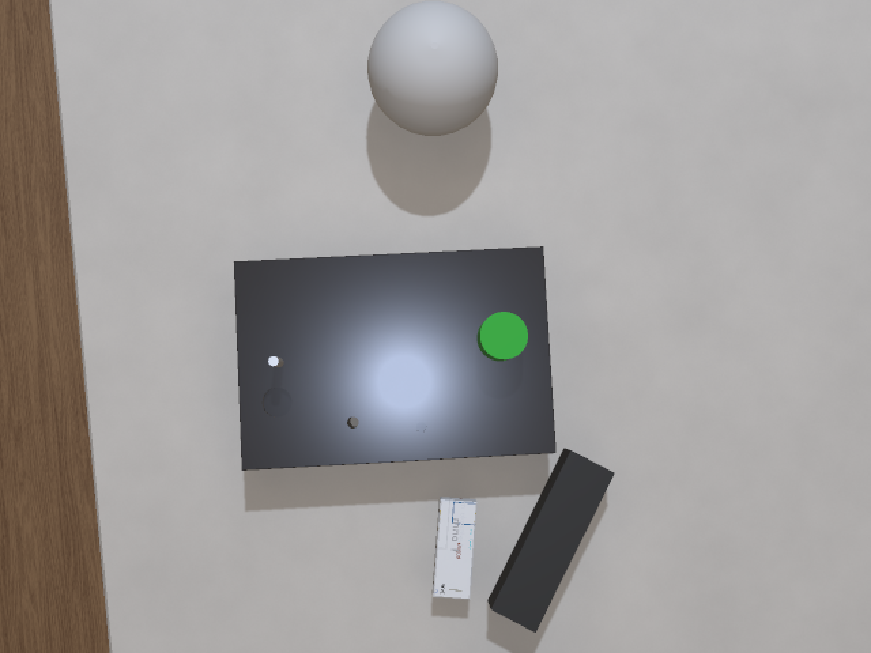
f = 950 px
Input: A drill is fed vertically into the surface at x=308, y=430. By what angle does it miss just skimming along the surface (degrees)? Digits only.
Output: 90
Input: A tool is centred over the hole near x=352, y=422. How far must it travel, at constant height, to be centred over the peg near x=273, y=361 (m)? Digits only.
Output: 0.051
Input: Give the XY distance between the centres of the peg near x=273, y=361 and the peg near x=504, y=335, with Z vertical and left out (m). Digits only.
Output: 0.120
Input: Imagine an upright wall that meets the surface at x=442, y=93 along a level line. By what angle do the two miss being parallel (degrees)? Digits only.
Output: 51
